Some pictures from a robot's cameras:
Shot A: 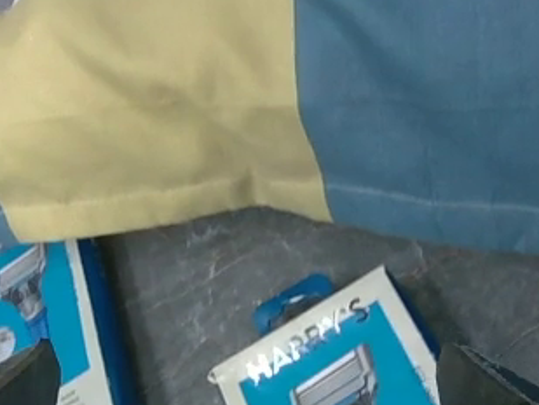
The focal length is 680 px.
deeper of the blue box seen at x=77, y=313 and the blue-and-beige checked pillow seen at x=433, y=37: the blue box
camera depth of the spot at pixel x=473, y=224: 300 millimetres
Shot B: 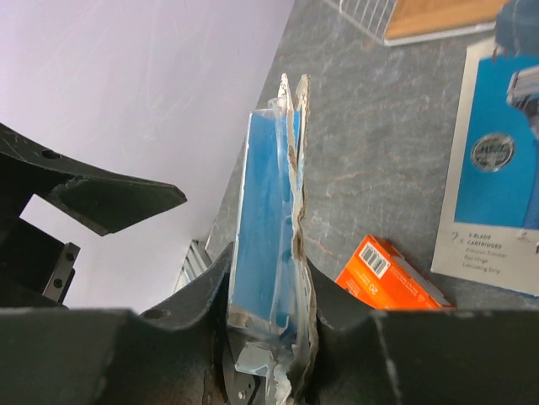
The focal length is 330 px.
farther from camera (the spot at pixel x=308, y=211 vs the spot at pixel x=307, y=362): the spot at pixel x=308, y=211
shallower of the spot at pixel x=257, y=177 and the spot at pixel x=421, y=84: the spot at pixel x=257, y=177
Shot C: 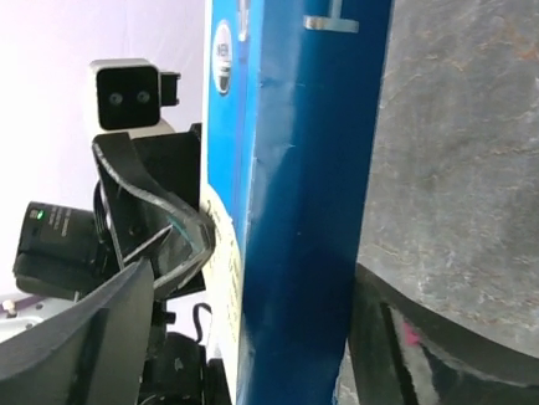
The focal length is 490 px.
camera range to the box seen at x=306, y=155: 116 millimetres
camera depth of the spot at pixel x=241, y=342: 134 millimetres
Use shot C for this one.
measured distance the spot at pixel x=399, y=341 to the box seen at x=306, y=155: 47 millimetres
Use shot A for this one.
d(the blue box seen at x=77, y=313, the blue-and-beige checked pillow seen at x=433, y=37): 288 millimetres
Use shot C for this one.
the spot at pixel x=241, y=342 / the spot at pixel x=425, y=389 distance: 63 millimetres
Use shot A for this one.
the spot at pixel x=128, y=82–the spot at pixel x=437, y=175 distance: 147 millimetres
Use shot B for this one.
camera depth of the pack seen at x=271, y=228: 88 millimetres
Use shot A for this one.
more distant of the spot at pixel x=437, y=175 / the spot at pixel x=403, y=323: the spot at pixel x=403, y=323
